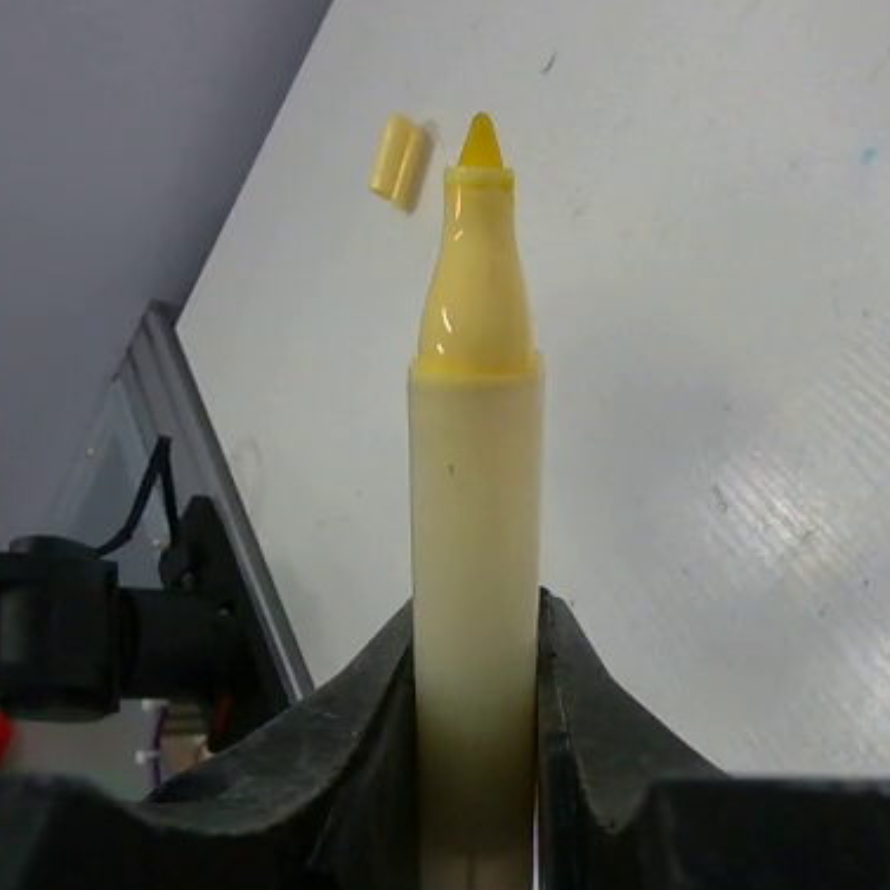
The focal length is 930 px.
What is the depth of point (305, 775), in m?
0.078
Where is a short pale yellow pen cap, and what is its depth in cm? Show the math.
Position in the image: (402, 152)
Edge pixels: (390, 201), (412, 122)
Apparent size = sqrt((412 - 390)**2 + (201 - 122)**2) = 82 px
True size ~ 4.1 cm
Depth = focal length * true size / apparent size = 930 * 4.1 / 82 = 46.5 cm
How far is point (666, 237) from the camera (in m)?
0.354
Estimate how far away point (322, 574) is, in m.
0.498
